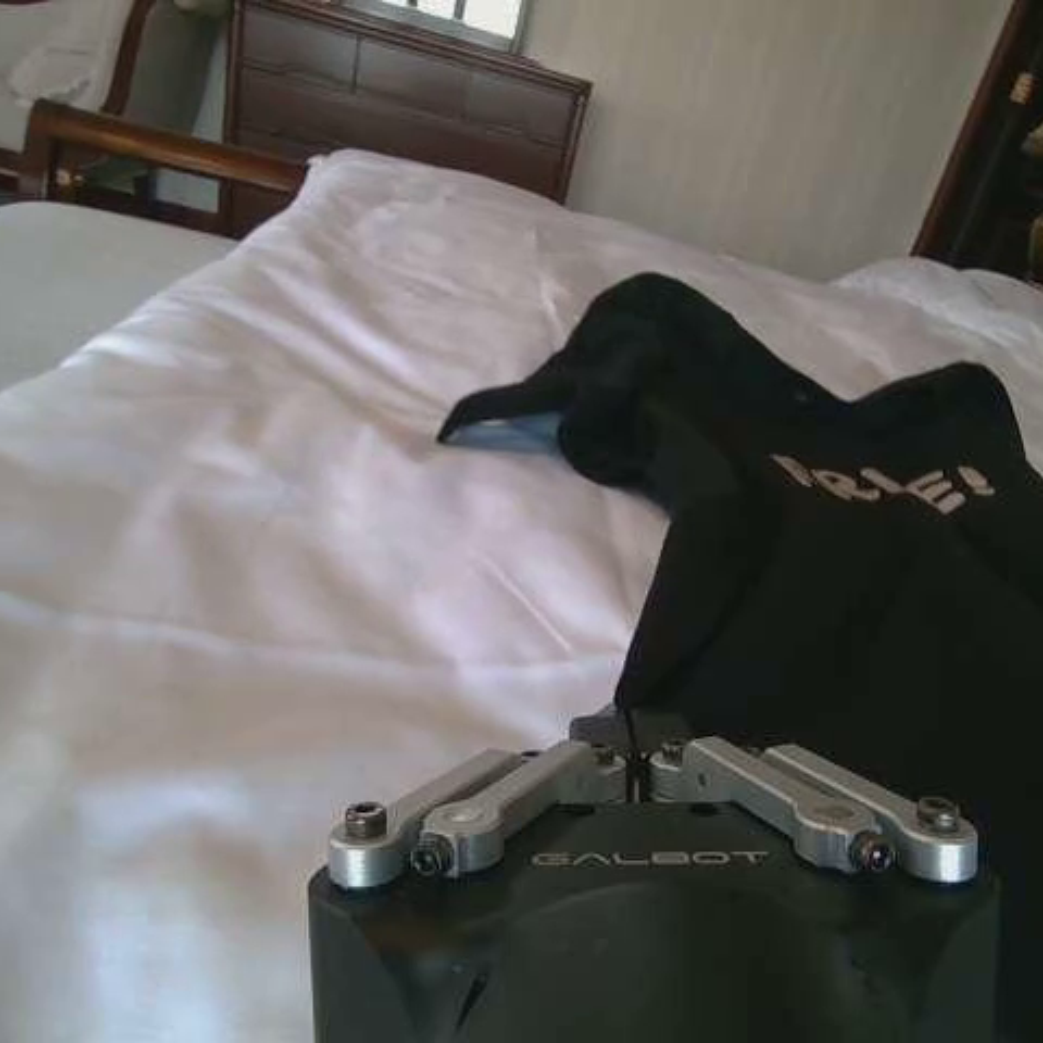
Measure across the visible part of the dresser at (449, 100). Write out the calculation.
Physical span ≈ 112.1 cm
Opposite edges: (232, 66), (581, 122)
Apparent span = √((581 - 232)² + (122 - 66)²) = 353 px
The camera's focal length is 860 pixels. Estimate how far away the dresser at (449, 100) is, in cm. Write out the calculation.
Distance from the camera = focal length · physical span / apparent span = 860 · 112.1 / 353 = 273.1 cm
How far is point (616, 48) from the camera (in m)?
3.19
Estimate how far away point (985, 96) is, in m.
3.29
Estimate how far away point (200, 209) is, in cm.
322.7
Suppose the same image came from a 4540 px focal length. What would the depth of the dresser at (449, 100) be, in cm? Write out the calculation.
Distance from the camera = focal length · physical span / apparent span = 4540 · 112.1 / 353 = 1441.7 cm
